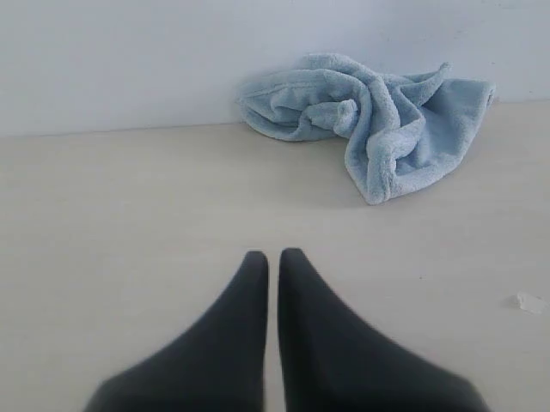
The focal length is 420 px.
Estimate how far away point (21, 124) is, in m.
0.664
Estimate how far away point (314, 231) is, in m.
0.431
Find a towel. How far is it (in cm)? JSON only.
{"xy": [378, 120], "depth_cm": 47.9}
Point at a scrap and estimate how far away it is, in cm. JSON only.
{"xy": [528, 300], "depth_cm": 34.0}
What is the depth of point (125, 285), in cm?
38.4
